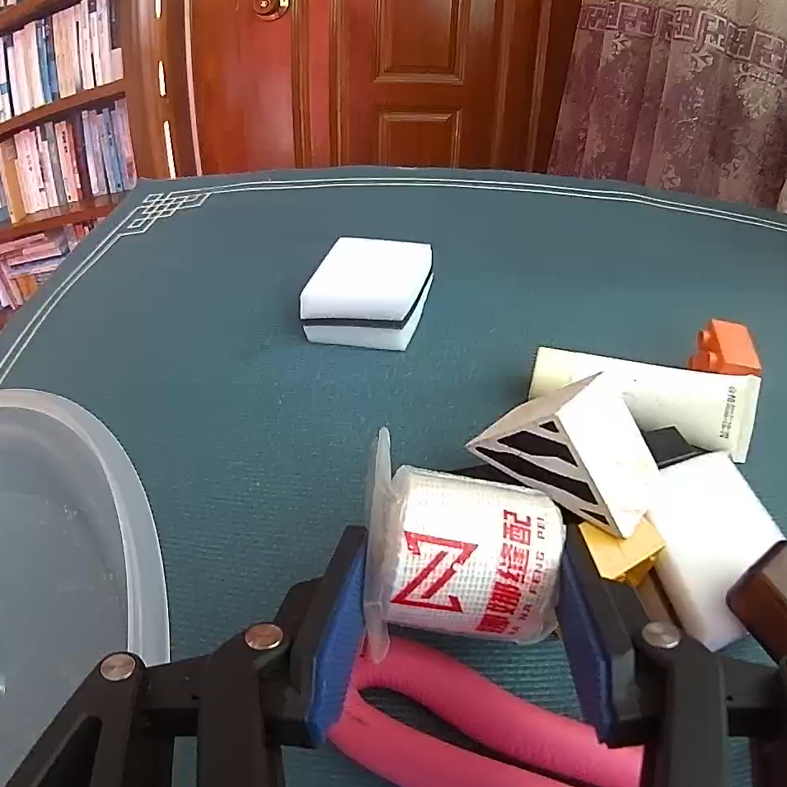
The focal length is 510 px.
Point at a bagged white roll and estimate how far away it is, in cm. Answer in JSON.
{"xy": [470, 564], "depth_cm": 10.4}
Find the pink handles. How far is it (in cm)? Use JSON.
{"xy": [512, 737], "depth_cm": 10.5}
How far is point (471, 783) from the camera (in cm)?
9.5
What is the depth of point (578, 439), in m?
0.127
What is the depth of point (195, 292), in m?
0.258
